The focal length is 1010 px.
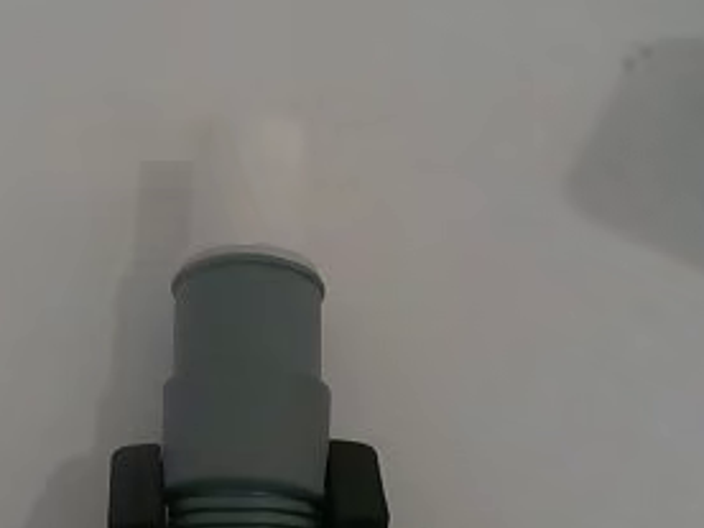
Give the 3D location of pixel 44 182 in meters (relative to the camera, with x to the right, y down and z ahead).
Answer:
(-0.052, -0.014, 0.165)

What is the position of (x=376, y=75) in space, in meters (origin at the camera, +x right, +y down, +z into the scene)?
(0.004, -0.034, 0.190)

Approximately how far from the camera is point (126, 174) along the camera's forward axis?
17.0 centimetres

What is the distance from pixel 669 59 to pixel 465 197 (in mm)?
54

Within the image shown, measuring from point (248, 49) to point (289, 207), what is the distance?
33mm

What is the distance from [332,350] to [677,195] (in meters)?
0.073

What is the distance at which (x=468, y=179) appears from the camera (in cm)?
18.6

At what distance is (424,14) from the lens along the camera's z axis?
198 millimetres

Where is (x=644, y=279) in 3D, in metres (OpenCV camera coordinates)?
(0.051, 0.003, 0.186)

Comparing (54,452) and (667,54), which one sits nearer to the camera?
(54,452)

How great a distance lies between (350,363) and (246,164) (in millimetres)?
39

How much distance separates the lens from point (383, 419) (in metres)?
0.163

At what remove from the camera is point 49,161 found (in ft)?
0.548

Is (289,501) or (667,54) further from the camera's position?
(667,54)

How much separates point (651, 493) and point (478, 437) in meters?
0.030

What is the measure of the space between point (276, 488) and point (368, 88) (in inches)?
3.09

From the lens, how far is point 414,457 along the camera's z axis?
162mm

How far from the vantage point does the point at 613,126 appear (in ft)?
0.650

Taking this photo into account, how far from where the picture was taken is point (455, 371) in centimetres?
17.0

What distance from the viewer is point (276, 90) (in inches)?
7.22
